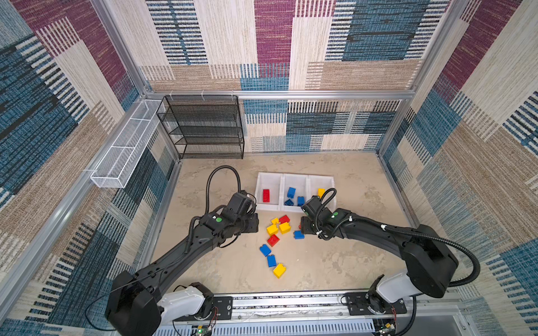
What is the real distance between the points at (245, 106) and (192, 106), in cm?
25.3
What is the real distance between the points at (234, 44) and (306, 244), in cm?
84.4
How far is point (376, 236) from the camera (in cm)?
52.5
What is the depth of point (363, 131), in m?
1.164
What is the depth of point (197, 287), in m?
0.662
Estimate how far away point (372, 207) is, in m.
1.004
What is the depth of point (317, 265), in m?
0.845
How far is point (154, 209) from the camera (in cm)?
103.2
